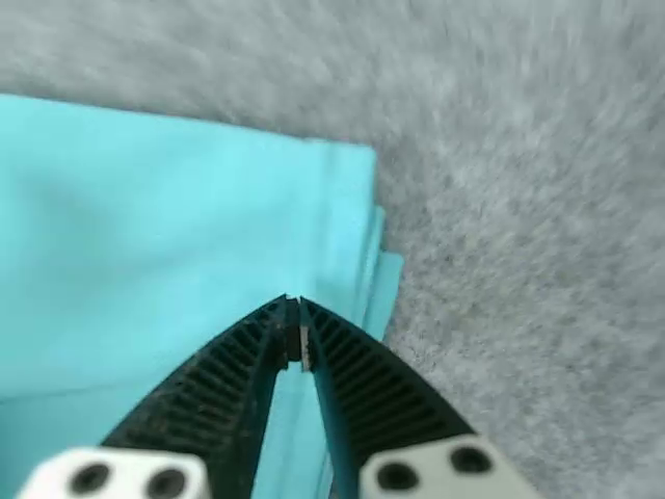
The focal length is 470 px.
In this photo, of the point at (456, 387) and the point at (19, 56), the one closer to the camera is the point at (19, 56).
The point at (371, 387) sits 97 mm from the camera.
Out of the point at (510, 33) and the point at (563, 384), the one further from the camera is the point at (563, 384).
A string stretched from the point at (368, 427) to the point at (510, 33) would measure 123 mm.
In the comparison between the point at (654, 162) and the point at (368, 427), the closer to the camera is the point at (368, 427).
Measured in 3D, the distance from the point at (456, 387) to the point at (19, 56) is 180 mm.
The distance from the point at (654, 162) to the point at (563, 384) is 84 mm.
